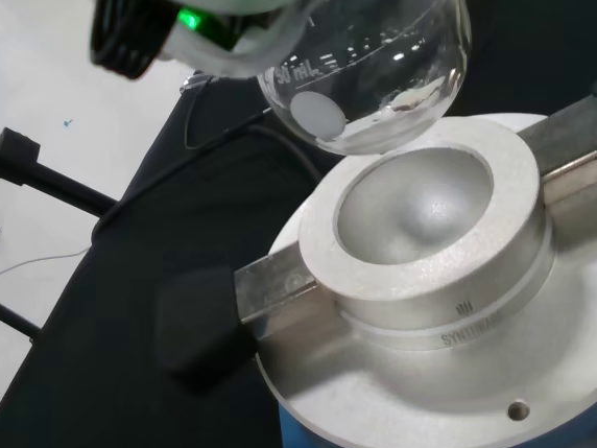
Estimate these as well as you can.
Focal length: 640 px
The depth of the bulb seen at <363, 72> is 6.1 in.
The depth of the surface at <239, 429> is 12.4 in.
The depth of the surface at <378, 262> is 8.0 in.
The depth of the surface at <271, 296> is 8.1 in.
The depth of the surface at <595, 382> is 6.4 in.
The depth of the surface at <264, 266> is 8.5 in.
